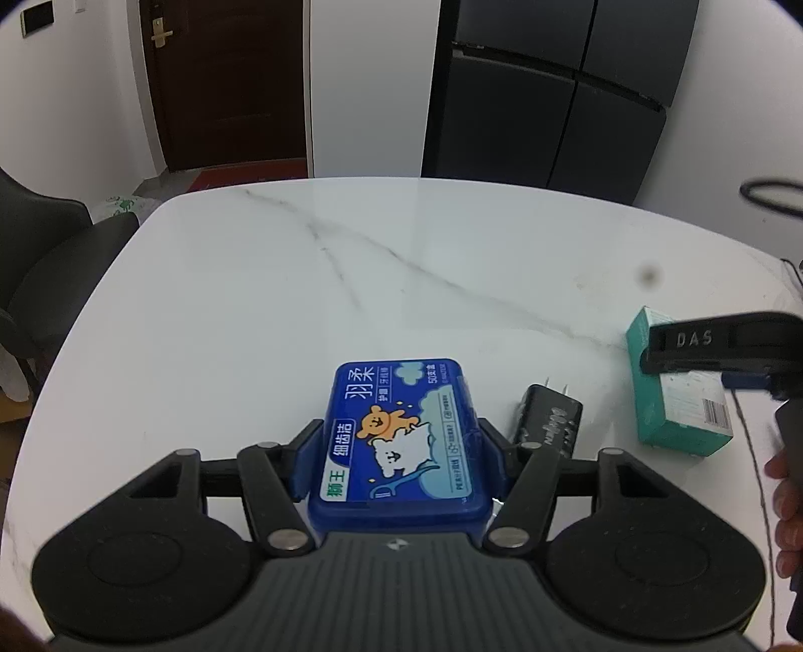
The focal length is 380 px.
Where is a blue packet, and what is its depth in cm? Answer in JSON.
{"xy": [402, 440], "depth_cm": 12.7}
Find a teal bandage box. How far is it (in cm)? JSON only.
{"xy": [681, 411], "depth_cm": 18.5}
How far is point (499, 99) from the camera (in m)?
0.929
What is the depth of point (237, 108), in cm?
155.5
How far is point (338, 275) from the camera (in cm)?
28.1
